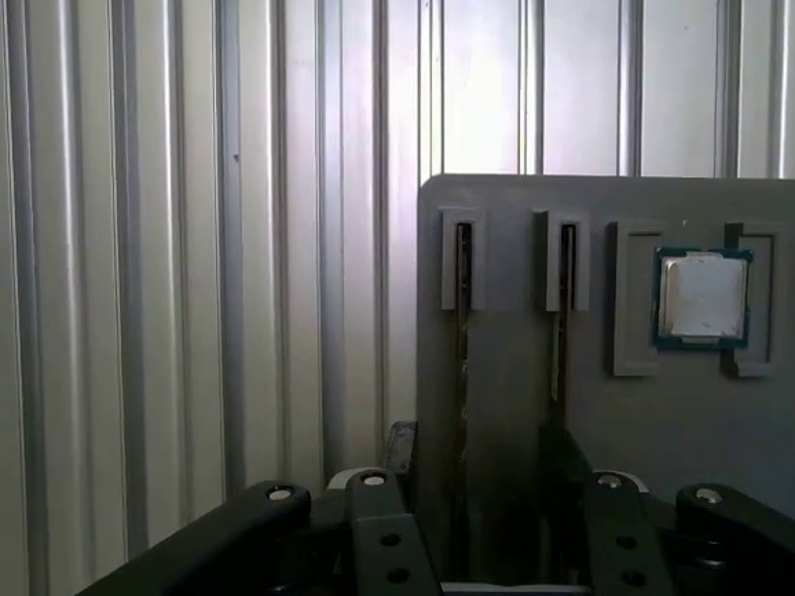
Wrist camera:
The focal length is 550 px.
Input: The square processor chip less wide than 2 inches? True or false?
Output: true
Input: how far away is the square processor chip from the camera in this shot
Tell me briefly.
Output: Seen from the camera, the square processor chip lies at a depth of 7.8 inches.
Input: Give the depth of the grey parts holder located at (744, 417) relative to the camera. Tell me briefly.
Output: From the lens, the grey parts holder located at (744, 417) is about 8.4 inches away.
